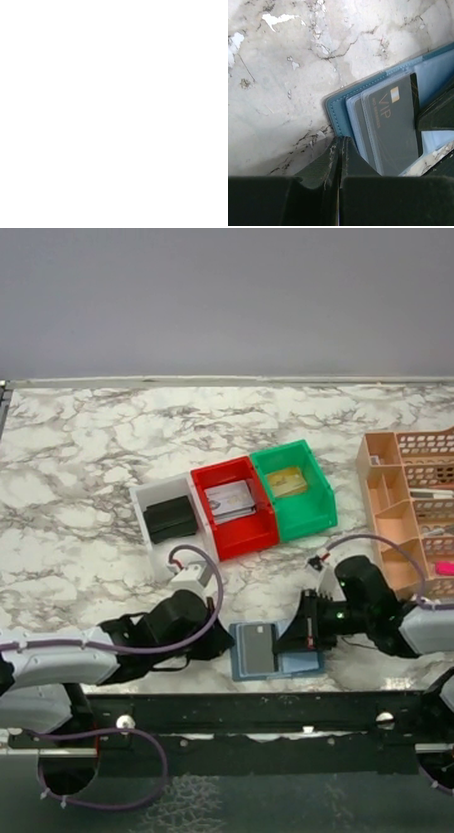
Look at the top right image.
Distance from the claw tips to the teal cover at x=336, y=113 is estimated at 2 centimeters.
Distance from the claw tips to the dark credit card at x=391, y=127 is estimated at 4 centimeters.
